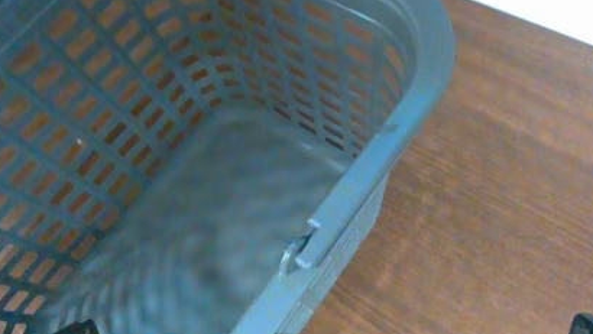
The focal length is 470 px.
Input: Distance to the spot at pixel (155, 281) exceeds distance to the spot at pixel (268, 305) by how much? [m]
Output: 0.282 meters
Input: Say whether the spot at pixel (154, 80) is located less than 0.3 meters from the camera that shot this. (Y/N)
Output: N
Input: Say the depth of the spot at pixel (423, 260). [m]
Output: 0.480 meters
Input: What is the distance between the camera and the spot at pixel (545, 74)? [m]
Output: 0.539 meters
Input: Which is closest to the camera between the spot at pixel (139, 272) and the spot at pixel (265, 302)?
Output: the spot at pixel (265, 302)
